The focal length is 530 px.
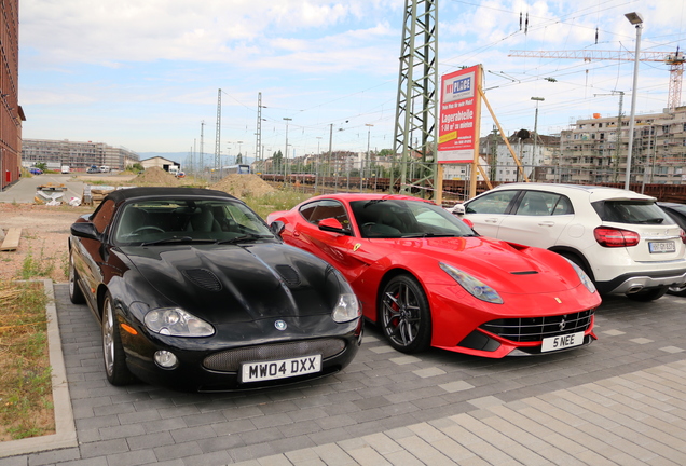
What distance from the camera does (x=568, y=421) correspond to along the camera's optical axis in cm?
346

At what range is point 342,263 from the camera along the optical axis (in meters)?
5.59

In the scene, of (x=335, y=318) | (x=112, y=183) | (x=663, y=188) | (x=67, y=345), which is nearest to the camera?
(x=335, y=318)

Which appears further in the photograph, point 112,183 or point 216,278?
point 112,183

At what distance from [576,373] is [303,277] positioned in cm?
243

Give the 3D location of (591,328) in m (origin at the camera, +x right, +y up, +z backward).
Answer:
(2.22, -0.85, -4.70)

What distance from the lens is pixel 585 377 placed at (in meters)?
4.32

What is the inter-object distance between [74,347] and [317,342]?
2.36 metres

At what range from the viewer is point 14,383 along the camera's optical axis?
3.63m

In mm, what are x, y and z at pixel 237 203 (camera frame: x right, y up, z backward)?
(-1032, 291, -5164)

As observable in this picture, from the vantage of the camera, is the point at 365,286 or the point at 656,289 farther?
the point at 656,289

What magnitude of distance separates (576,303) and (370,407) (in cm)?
209

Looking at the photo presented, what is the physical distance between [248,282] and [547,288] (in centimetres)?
254

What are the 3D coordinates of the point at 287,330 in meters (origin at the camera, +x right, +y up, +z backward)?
(-0.36, -0.63, -3.38)

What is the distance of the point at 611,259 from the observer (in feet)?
19.8

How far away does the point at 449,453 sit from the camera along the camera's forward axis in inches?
117

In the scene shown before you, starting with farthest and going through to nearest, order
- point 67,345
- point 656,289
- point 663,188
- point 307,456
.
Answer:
point 663,188
point 656,289
point 67,345
point 307,456

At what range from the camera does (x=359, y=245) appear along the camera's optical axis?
5371 millimetres

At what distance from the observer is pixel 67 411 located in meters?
3.21

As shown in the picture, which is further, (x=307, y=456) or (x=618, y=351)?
(x=618, y=351)

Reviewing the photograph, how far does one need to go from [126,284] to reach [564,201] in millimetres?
5453

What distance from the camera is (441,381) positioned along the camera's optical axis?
409cm

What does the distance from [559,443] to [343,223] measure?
3.18 meters
